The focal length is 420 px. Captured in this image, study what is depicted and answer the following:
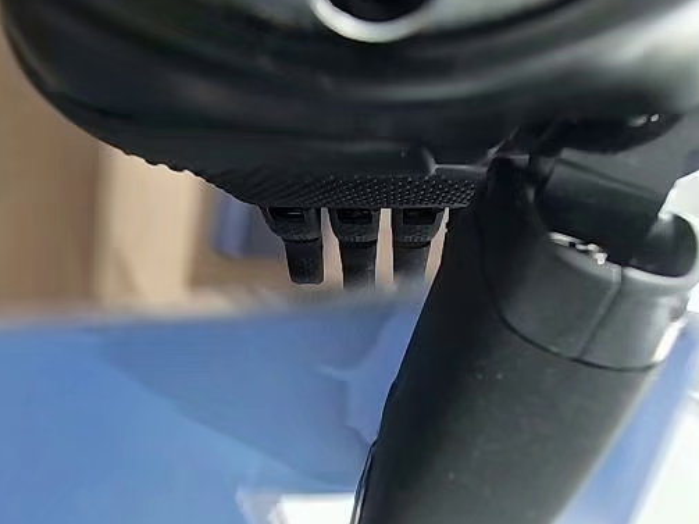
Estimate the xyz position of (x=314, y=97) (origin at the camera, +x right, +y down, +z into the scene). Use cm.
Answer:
(-0.4, -1.8, 4.9)

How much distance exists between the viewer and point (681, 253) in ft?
0.167

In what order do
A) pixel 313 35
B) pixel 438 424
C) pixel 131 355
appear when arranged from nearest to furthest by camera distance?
pixel 313 35, pixel 438 424, pixel 131 355

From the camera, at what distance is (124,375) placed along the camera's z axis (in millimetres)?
130

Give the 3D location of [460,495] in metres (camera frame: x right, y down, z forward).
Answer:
(0.019, 0.041, 0.070)

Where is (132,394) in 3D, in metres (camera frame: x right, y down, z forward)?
(-0.063, 0.039, 0.131)

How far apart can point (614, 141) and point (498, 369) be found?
0.034 metres

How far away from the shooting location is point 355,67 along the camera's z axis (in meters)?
0.046

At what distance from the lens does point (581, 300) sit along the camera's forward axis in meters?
0.052

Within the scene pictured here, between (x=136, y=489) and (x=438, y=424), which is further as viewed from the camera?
(x=136, y=489)

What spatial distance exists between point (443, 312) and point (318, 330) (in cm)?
6.9

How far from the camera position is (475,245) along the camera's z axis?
0.059 m

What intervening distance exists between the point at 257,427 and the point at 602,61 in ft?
0.426

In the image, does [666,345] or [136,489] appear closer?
[666,345]

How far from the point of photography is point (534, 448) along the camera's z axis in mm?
62

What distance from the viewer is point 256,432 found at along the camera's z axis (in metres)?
0.135

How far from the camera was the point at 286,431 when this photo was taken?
0.135 meters

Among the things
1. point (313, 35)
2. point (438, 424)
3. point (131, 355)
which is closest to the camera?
point (313, 35)

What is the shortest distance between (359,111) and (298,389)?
4.02 inches

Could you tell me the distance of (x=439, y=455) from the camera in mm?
68

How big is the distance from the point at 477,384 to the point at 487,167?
33 millimetres

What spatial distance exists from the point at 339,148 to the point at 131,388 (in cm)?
11.1

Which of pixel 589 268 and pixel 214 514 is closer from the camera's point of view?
pixel 589 268
